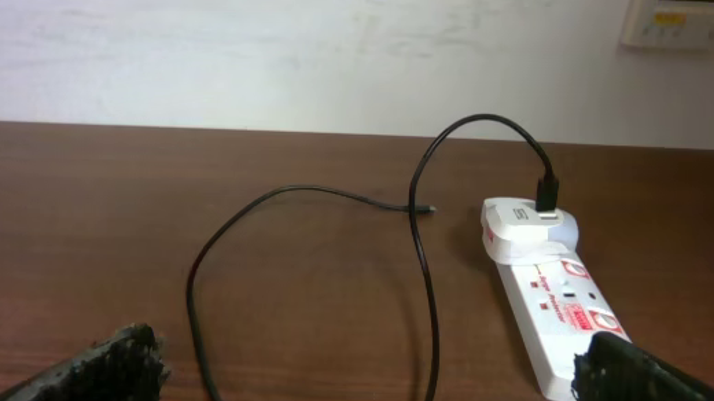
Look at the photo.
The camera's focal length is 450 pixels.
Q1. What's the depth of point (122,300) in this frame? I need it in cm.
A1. About 34.6 cm

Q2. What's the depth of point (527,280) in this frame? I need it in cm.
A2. About 33.0 cm

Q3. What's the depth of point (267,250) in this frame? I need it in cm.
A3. About 40.1 cm

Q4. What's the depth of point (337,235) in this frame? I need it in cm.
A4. About 42.4 cm

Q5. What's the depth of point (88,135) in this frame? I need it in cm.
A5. About 60.8 cm

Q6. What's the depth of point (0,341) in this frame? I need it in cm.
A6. About 31.2 cm

